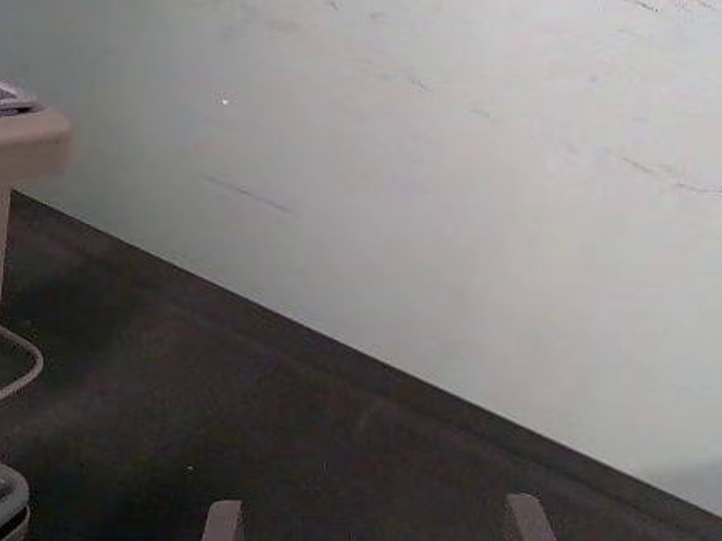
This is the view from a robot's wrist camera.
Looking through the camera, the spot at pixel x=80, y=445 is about 32 cm away.
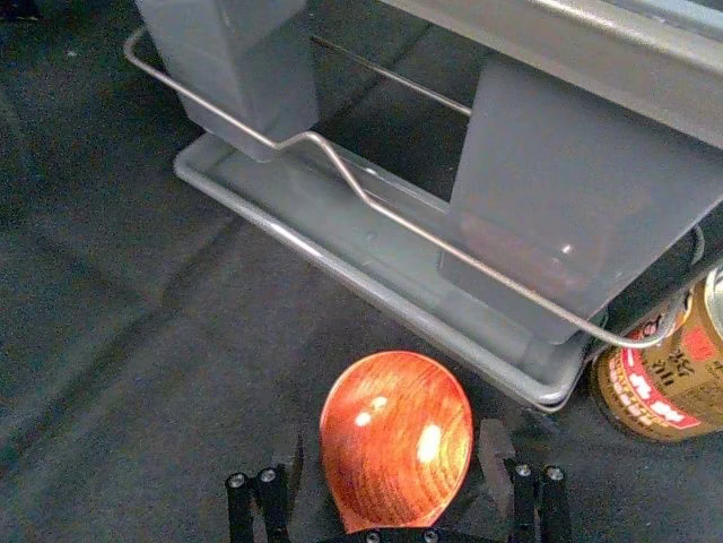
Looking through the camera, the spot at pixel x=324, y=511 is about 19 cm away.
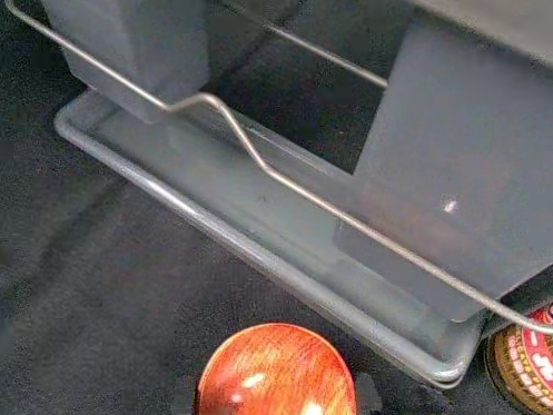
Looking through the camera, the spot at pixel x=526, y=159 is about 10 cm away.
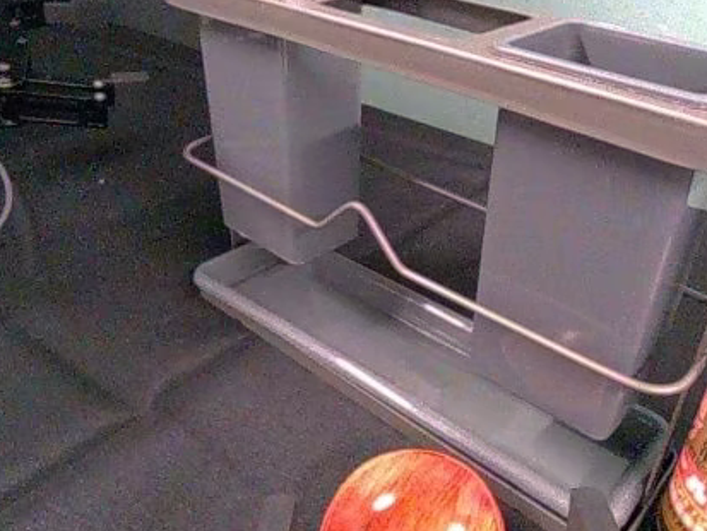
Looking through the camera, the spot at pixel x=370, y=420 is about 29 cm away.
